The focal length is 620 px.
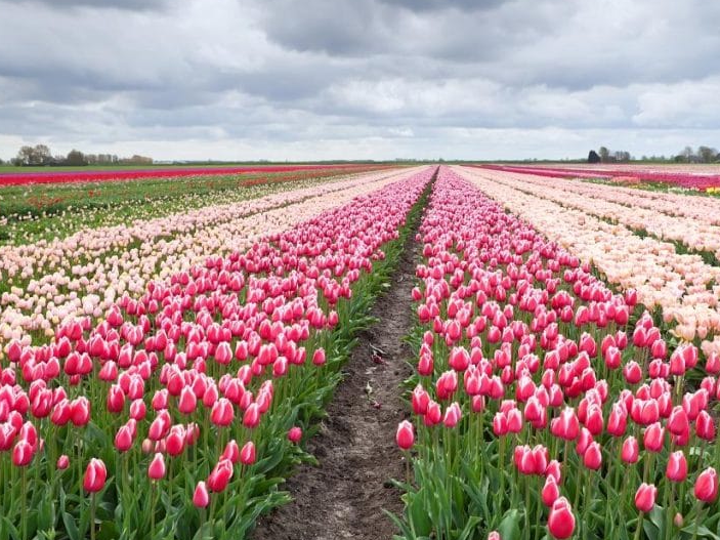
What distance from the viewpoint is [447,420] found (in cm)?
337

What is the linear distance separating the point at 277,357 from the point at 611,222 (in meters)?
14.3

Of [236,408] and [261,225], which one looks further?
[261,225]

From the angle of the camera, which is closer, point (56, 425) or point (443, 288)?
point (56, 425)

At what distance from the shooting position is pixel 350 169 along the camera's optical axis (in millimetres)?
74900

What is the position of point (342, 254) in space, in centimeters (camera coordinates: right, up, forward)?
(-24, 22, 875)

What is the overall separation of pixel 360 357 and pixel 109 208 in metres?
17.5

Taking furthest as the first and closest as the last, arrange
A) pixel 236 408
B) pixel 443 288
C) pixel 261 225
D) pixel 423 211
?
pixel 423 211 > pixel 261 225 > pixel 443 288 > pixel 236 408

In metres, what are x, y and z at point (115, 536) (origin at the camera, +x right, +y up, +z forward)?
(-1.21, -1.33, 3.17)

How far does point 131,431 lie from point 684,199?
81.1ft

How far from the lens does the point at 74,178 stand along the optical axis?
4226 centimetres

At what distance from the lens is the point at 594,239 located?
1157cm

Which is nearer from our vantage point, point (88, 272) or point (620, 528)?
point (620, 528)

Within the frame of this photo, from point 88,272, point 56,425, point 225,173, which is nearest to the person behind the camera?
point 56,425

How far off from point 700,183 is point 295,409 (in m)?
35.5

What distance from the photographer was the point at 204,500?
9.19 ft

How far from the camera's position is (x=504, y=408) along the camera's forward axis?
3423 mm

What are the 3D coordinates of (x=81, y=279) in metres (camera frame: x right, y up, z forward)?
(-3.45, -0.11, 7.95)

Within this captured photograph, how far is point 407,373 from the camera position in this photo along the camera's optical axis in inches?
262

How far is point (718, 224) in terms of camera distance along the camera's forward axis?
15.0 m

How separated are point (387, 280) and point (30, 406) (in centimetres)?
768

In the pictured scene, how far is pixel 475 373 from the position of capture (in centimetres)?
367

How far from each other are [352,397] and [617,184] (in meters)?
34.8
